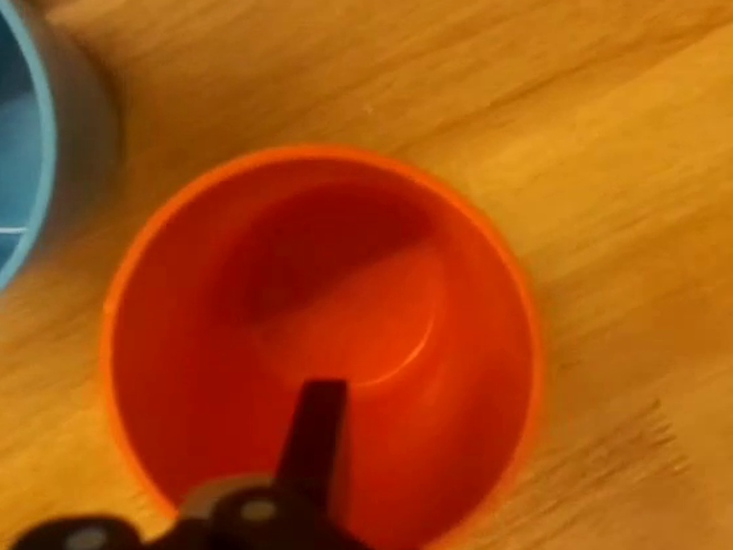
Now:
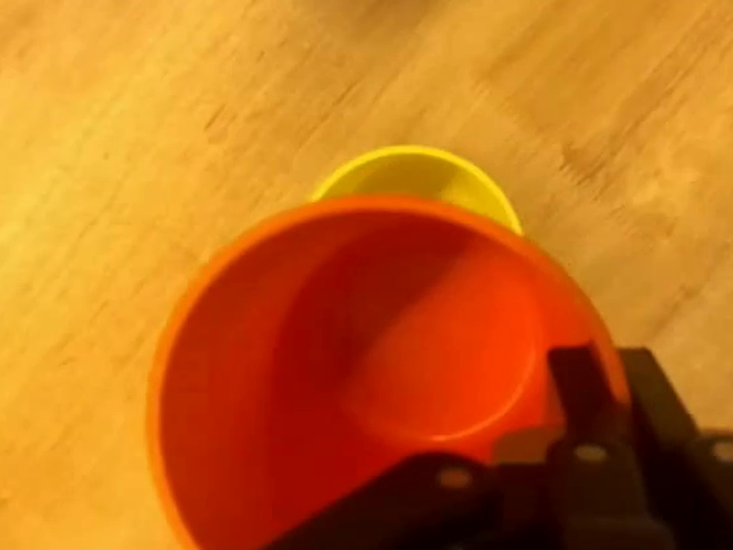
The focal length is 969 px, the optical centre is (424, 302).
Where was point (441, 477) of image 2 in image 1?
on the gripper
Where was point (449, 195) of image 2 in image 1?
out of view
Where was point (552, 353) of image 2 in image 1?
on the gripper
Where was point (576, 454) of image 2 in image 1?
on the gripper
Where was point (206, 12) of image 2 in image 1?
out of view
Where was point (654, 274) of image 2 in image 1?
out of view
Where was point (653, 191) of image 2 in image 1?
out of view
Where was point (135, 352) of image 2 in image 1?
out of view
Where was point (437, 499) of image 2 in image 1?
on the gripper
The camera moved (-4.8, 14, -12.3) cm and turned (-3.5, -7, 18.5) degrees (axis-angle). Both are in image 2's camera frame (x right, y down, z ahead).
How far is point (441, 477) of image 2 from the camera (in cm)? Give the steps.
Match in image 1: it moves with the camera, so can't triangulate
Estimated depth ≈ 11.9 cm
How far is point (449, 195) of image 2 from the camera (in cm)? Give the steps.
Match in image 1: out of view, so can't triangulate
Estimated depth ≈ 38.6 cm
